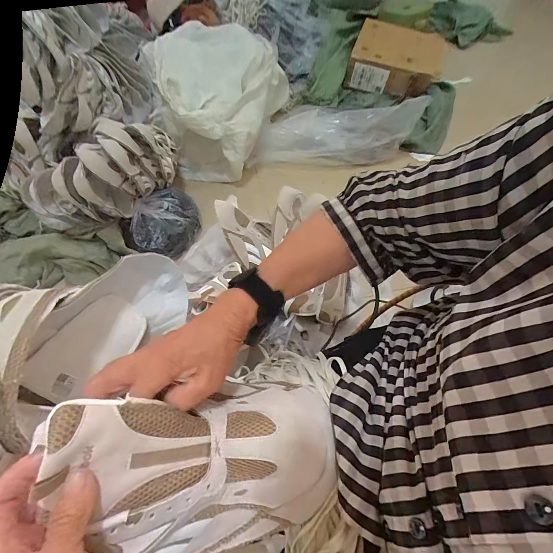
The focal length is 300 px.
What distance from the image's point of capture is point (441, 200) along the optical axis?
0.240m

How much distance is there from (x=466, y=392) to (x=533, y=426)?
0.033 m

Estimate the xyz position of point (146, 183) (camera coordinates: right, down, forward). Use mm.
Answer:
(-395, -282, 918)

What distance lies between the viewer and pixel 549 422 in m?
0.157

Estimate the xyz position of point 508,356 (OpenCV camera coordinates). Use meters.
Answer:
(0.130, 0.045, 0.169)

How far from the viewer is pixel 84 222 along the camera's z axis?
34.53 inches

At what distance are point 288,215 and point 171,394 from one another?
47.3 centimetres

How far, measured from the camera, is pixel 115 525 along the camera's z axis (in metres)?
0.217

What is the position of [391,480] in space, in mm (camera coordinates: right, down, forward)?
(90, 159, 237)

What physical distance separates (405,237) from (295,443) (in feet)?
0.686

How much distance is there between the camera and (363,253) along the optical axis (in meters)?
0.321

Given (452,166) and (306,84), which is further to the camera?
(306,84)

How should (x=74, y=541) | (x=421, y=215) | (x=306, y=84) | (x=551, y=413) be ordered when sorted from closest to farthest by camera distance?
(x=551, y=413) < (x=74, y=541) < (x=421, y=215) < (x=306, y=84)

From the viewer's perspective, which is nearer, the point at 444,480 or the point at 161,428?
the point at 444,480

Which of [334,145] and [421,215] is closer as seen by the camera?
[421,215]

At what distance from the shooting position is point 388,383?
294mm

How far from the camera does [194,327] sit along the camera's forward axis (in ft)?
0.895

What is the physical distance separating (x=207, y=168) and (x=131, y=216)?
338 millimetres

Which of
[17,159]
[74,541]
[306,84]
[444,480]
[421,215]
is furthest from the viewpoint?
[306,84]

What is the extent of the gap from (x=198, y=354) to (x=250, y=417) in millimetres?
78

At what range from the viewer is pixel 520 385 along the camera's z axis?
169 mm

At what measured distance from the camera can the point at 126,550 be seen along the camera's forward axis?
22.6 centimetres

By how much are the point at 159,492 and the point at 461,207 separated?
31.6 centimetres
